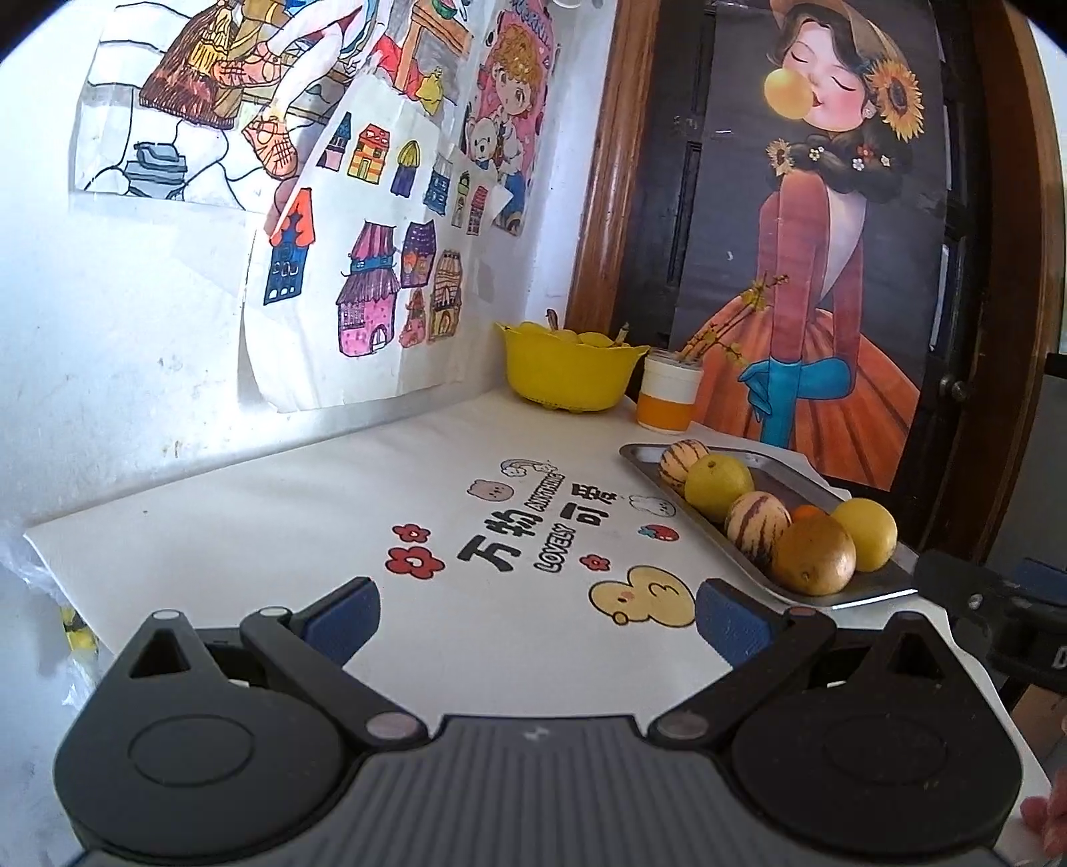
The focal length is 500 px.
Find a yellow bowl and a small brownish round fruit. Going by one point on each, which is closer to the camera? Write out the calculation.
Yellow bowl: at (557, 374), depth: about 61.7 cm
Small brownish round fruit: at (679, 455), depth: about 40.6 cm
Comparison: 40.6 < 61.7
Closer: small brownish round fruit
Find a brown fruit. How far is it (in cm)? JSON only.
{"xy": [813, 561], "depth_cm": 25.5}
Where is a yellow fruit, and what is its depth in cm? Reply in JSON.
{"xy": [868, 522], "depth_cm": 30.0}
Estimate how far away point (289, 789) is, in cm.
4.4
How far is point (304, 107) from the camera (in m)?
0.230
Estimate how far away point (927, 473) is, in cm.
88.2
